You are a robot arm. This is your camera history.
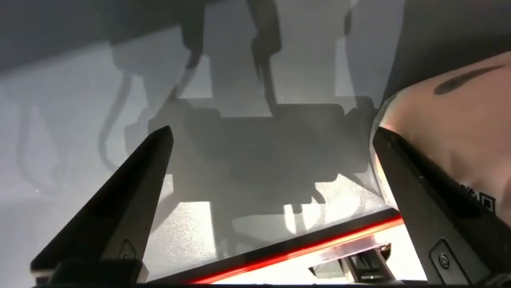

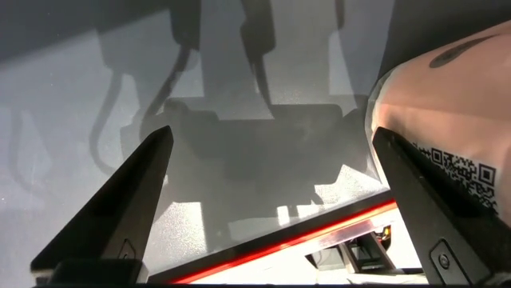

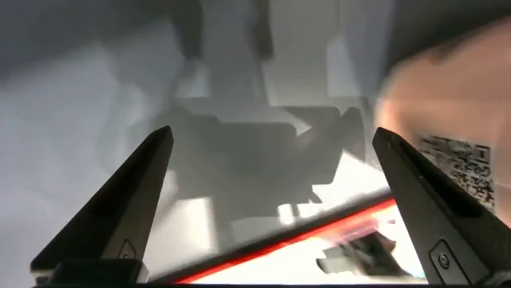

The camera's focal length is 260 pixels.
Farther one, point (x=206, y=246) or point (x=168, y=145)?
Point (x=206, y=246)

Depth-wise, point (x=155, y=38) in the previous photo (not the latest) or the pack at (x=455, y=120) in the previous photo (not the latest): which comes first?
The pack at (x=455, y=120) in the previous photo (not the latest)

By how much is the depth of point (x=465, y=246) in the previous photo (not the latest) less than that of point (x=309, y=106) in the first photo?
7.5 cm

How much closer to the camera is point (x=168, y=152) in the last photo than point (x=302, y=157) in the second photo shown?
2.9 cm

